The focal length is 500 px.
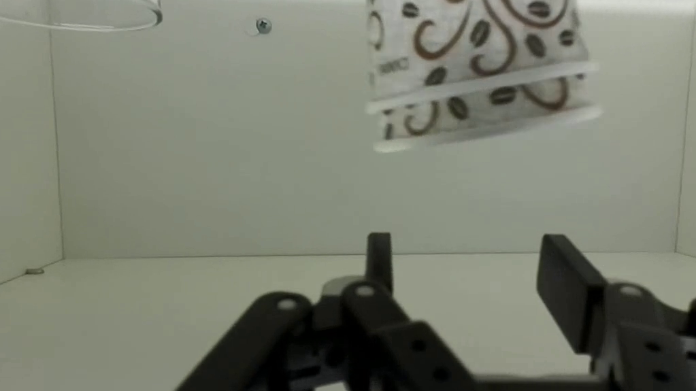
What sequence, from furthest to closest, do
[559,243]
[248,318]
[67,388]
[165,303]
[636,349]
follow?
[165,303] > [67,388] > [559,243] > [248,318] > [636,349]

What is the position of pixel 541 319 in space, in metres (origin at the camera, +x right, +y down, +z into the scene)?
(0.111, 0.071, 0.279)

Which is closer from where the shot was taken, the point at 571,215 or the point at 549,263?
the point at 549,263

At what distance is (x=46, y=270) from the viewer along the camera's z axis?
0.40 meters

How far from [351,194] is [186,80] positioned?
170mm

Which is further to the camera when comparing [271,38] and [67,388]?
[271,38]

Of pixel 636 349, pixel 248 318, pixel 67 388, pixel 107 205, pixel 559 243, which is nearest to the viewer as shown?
pixel 636 349

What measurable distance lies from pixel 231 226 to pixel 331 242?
88mm

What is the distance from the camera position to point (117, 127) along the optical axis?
43.4 cm

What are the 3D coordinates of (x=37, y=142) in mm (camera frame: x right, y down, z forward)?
(-244, -41, 409)

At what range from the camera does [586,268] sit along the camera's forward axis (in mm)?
133

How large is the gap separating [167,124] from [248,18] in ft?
0.37

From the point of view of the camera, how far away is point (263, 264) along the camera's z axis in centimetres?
40.5

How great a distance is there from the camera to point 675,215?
1.497 feet

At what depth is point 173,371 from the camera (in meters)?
0.21

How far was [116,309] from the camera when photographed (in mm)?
298

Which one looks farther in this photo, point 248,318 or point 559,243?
point 559,243

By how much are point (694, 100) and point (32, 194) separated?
56.4cm

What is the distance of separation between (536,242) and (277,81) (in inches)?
10.87

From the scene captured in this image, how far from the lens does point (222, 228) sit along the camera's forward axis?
439 mm

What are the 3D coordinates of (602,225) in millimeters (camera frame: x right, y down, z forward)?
(240, 28, 459)

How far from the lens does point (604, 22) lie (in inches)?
17.64

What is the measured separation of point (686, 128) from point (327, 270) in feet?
1.17
